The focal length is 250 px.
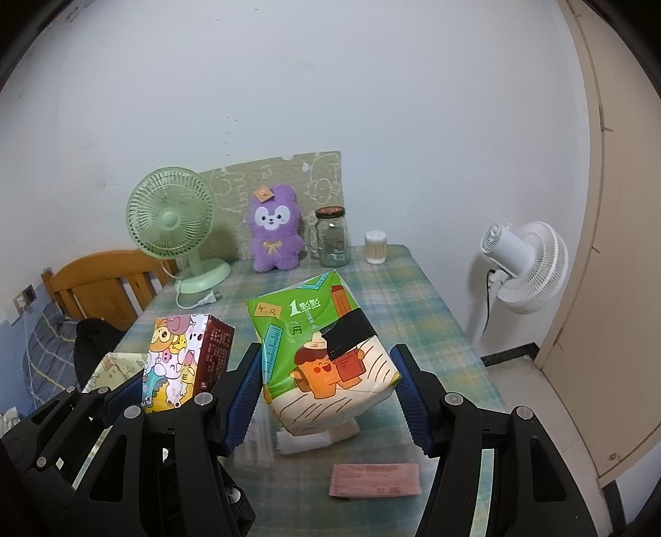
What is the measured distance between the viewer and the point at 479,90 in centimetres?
49.1

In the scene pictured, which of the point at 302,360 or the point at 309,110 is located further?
the point at 309,110

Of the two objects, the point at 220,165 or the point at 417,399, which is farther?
the point at 220,165

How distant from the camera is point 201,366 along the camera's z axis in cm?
10.6

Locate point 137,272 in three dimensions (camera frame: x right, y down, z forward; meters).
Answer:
(-0.669, -0.043, 0.710)

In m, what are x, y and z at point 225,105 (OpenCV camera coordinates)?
(-0.276, -0.480, 0.518)

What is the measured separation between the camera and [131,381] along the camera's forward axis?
0.326 feet

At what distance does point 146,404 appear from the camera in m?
0.10

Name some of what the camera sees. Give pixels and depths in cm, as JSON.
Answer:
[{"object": "pink slip", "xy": [374, 479], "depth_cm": 20.5}, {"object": "green tissue pack", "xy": [326, 355], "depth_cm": 11.0}]

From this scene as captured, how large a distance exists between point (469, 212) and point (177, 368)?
32.78 inches

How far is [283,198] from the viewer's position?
2.056ft

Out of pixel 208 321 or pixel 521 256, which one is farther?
pixel 521 256

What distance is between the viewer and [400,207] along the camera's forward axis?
689mm

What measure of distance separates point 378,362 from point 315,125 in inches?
25.55

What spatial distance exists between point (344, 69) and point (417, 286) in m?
0.58

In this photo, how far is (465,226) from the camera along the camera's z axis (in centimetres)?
72.0

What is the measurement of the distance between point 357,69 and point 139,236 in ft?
2.22

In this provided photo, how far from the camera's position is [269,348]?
0.11 m
